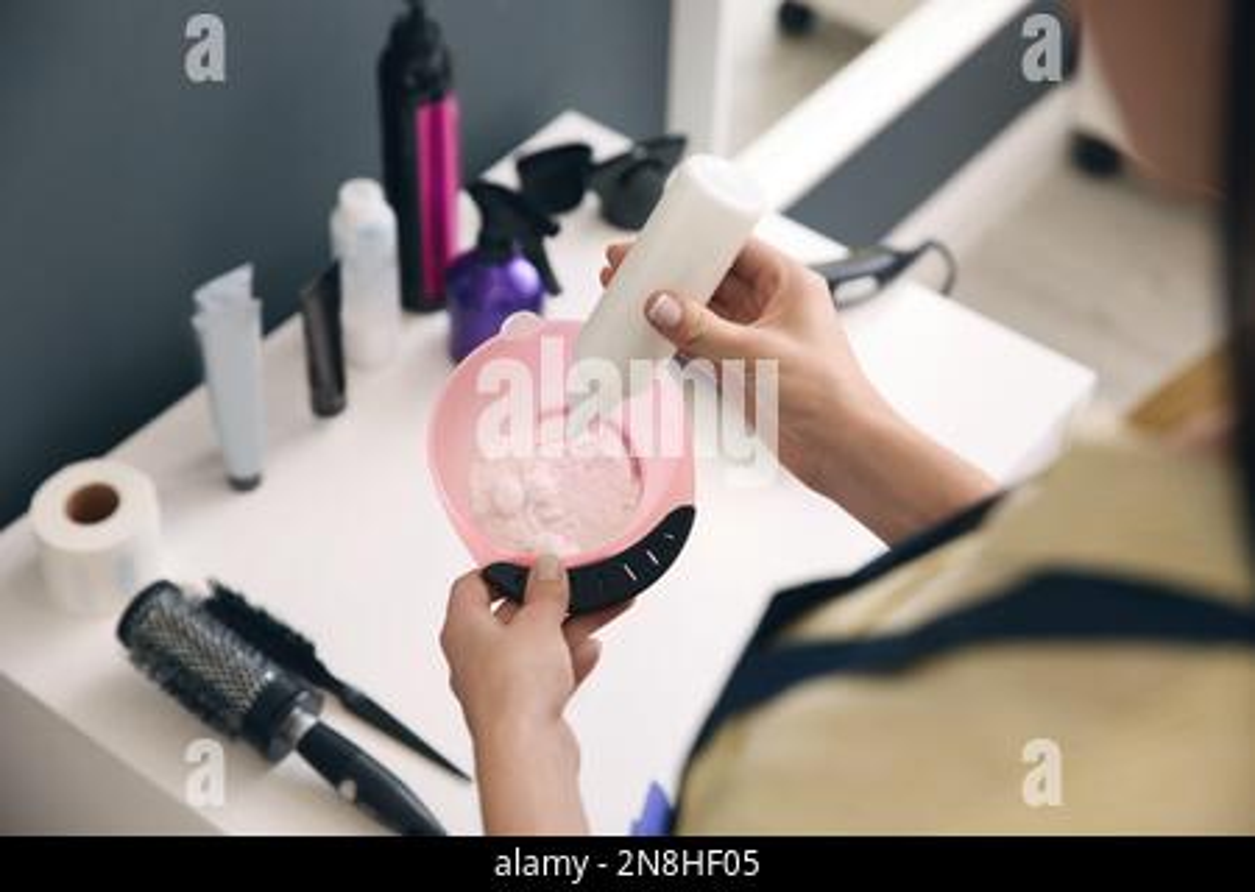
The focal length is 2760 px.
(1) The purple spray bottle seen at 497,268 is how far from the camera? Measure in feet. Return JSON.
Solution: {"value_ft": 6.1}
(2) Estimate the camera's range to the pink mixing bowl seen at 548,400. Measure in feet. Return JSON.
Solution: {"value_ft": 5.3}
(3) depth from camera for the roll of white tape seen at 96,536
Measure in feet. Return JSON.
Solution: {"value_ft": 5.6}
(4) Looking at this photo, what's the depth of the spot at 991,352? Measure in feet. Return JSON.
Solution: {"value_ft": 6.5}
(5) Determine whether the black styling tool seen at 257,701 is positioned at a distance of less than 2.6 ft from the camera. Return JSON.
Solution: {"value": false}
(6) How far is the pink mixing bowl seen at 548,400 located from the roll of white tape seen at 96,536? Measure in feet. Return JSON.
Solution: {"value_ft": 1.0}
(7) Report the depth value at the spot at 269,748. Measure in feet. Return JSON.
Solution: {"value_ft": 5.5}
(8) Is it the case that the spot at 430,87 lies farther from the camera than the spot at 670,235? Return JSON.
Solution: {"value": true}
